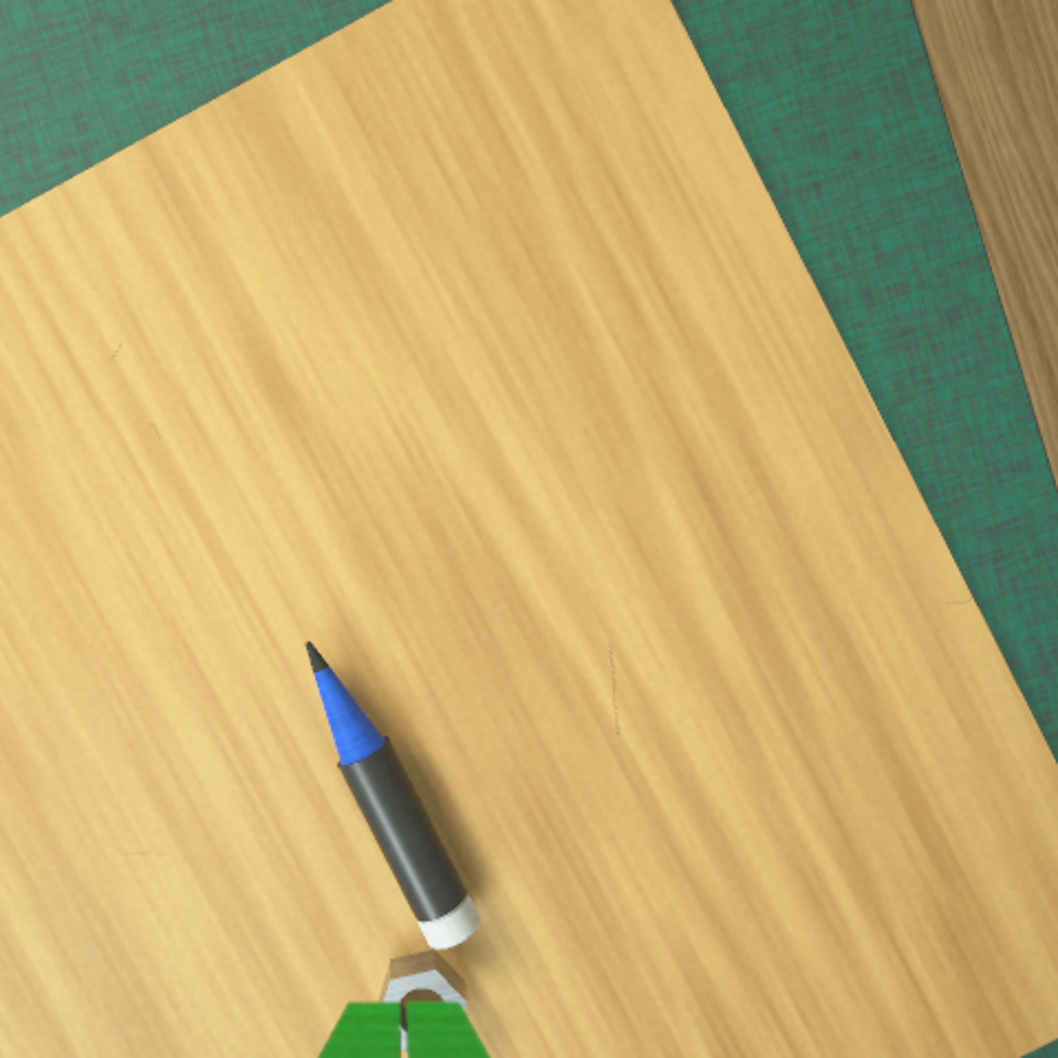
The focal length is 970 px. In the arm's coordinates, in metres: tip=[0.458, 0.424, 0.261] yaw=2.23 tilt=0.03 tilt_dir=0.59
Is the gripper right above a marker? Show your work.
Marker: pixel (395, 816)
Going straight down, the gripper lands at: (402, 677)
Gap right in the image ≈ -0.003 m
Gap up in the image ≈ -0.040 m
Image right, in the arm's axes = (cos(yaw), sin(yaw)) = (cos(2.23), sin(2.23)) = (-0.612, 0.790)
Image up, in the arm's axes = (-sin(yaw), cos(yaw)) = (-0.790, -0.612)
Move = gap right · image right + gap up · image up = -0.003 · (-0.612, 0.790) + (-0.040) · (-0.790, -0.612) = (0.033, 0.022) m
Goal = tip + move = (0.458, 0.424) + (0.033, 0.022) = (0.491, 0.446) m
Distance to move = √(0.033² + 0.022²) = 0.040 m
Lined up (within 0.02 m)? 0.040 ≥ 0.02, so no
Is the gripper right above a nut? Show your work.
Nut: pixel (417, 977)
Going straight down, the gripper lands at: (402, 677)
Gap right in the image ≈ 0.004 m
Gap up in the image ≈ -0.093 m
Image right, in the arm's axes = (cos(yaw), sin(yaw)) = (cos(2.23), sin(2.23)) = (-0.612, 0.790)
Image up, in the arm's axes = (-sin(yaw), cos(yaw)) = (-0.790, -0.612)
Move = gap right · image right + gap up · image up = 0.004 · (-0.612, 0.790) + (-0.093) · (-0.790, -0.612) = (0.071, 0.060) m
Goal = tip + move = (0.458, 0.424) + (0.071, 0.060) = (0.529, 0.484) m
Distance to move = √(0.071² + 0.060²) = 0.093 m
Lined up (within 0.02 m)? 0.093 ≥ 0.02, so no
